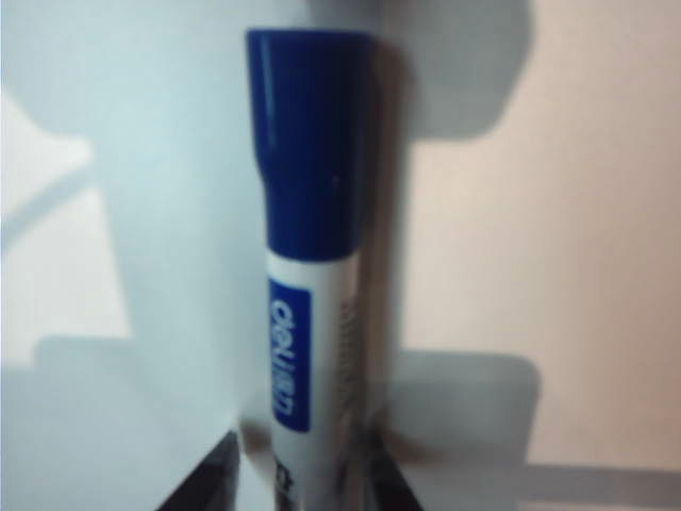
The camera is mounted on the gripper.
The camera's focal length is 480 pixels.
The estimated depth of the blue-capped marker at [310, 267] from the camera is seventy-three millimetres.
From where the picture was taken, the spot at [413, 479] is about one hundred eight millimetres away.
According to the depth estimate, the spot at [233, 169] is eighty-one millimetres from the camera.
